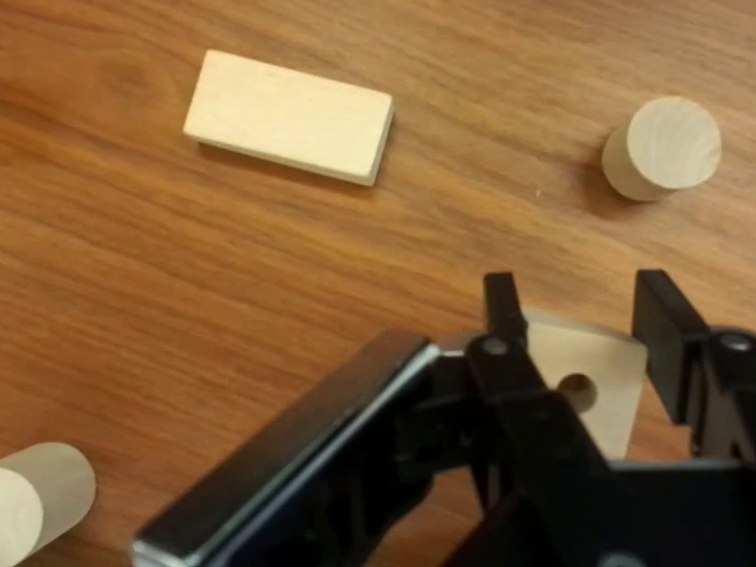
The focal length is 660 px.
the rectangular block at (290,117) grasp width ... 30 mm
